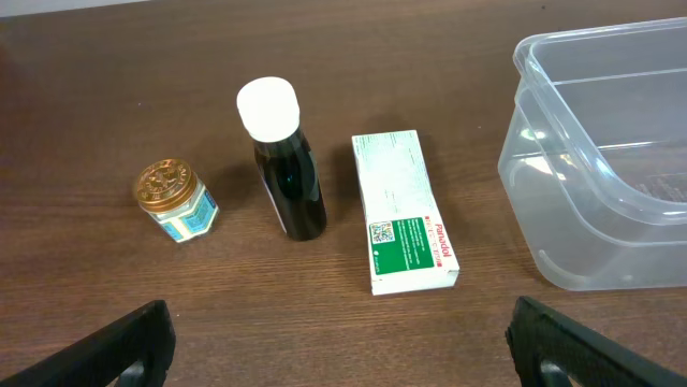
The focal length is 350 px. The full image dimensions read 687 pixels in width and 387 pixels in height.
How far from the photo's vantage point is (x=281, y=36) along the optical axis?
43.7 cm

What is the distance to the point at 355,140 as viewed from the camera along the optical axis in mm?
269

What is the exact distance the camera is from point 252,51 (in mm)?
422

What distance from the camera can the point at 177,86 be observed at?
0.39 metres

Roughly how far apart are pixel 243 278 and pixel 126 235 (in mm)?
109

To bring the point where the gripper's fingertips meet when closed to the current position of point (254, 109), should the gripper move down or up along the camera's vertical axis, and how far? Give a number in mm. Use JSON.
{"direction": "up", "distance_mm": 76}

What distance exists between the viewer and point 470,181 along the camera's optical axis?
270 millimetres

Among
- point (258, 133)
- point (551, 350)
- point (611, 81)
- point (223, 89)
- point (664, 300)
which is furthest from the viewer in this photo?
point (223, 89)

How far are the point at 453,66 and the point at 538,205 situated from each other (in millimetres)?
208

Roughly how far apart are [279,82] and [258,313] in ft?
0.46

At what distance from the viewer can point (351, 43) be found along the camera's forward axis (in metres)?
0.41

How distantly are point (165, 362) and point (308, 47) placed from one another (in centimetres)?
38.8

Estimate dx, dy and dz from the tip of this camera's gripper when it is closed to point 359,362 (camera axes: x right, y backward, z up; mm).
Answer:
(9, -103, -62)

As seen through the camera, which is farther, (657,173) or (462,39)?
(462,39)

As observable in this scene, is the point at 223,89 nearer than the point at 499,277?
No

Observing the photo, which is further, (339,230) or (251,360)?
(339,230)

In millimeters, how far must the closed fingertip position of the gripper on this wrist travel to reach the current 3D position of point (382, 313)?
128

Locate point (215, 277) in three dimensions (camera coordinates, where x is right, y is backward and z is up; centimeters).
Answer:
(-8.9, -23.9, -5.7)

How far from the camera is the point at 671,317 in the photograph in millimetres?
197

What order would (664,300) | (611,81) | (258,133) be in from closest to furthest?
(258,133) < (664,300) < (611,81)

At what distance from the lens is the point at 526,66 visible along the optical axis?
0.19m

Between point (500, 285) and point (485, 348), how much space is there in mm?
41

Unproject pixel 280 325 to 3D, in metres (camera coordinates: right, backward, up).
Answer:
(-0.040, -0.215, -0.081)

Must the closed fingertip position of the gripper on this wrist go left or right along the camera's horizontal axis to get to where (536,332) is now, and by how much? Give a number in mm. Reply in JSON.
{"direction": "right", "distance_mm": 47}

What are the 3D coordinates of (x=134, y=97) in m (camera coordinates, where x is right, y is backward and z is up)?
(-0.234, -0.385, 0.108)

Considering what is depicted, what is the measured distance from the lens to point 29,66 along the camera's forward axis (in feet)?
1.49

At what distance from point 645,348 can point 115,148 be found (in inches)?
17.01
